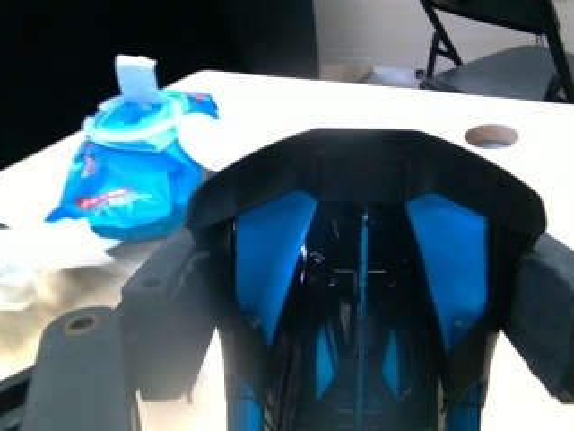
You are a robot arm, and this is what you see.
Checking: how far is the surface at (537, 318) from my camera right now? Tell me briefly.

The camera is 3 inches from the surface at (537, 318).

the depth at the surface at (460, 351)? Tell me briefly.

3 inches.

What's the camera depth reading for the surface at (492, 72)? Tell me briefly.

That's 39 inches.

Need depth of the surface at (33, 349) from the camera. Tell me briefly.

About 11 inches.

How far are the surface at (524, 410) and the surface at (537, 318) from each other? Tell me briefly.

They're about 6 inches apart.

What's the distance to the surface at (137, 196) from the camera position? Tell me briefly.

Close to 13 inches.

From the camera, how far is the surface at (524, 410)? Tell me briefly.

The camera is 7 inches from the surface at (524, 410).

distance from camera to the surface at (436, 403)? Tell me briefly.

Estimated at 3 inches.

